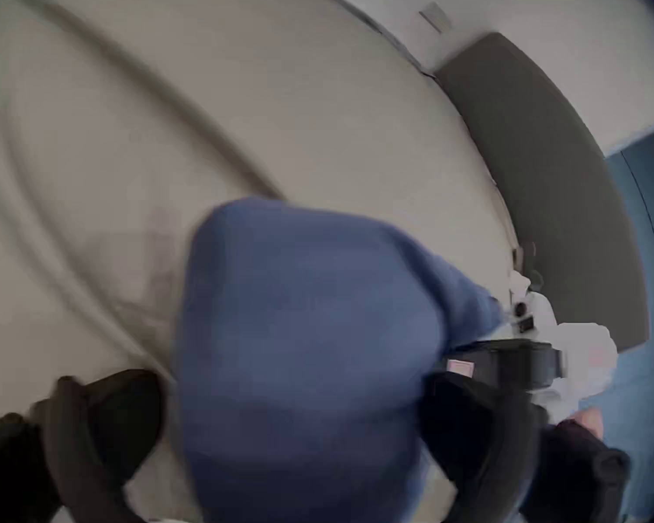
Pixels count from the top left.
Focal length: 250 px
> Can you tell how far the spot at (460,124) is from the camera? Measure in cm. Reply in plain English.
The camera sees the spot at (460,124) at a depth of 70.8 cm.
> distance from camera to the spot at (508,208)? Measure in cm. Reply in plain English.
The spot at (508,208) lies at roughly 78.1 cm from the camera.
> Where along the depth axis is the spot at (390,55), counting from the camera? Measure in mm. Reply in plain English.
The distance between the lens and the spot at (390,55) is 474 mm.
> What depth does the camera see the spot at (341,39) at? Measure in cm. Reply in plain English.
Measured from the camera, the spot at (341,39) is 30.6 cm away.
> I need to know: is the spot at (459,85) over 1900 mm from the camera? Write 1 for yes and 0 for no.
0
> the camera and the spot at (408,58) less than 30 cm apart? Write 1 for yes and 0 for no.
0
